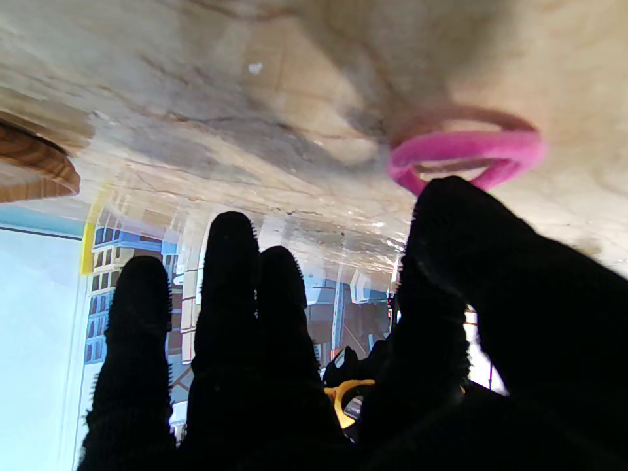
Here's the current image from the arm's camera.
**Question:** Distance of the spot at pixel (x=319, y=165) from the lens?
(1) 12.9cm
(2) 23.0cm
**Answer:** (1)

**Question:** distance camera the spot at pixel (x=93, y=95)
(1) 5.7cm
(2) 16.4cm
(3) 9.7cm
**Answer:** (3)

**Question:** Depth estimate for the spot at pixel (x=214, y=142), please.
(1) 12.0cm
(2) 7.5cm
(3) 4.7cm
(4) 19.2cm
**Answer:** (1)

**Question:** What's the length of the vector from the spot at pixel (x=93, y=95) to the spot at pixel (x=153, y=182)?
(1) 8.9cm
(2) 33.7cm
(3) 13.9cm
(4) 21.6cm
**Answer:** (1)

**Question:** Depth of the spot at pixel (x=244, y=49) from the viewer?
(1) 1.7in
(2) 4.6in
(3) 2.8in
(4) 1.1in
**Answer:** (3)

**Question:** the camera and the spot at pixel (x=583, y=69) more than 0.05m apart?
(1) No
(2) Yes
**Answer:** (2)

